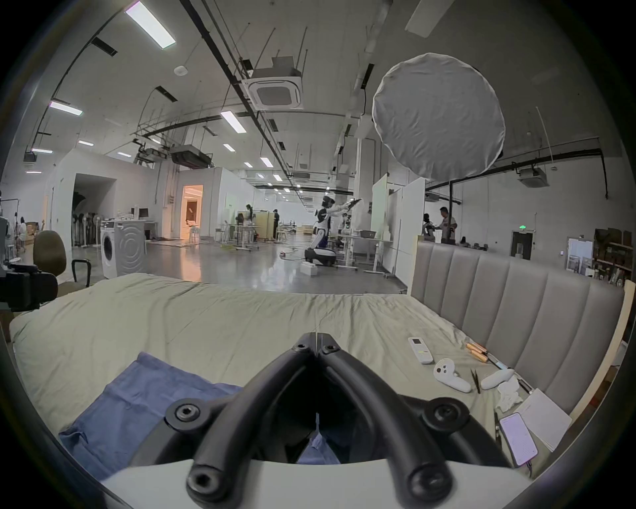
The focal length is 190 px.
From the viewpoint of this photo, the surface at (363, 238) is 3.86m away.
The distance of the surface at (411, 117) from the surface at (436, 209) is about 8.68m.
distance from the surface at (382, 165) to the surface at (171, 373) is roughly 6.83m
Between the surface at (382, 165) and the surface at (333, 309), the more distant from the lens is the surface at (382, 165).
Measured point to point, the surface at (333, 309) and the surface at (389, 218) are 3.65m apart.
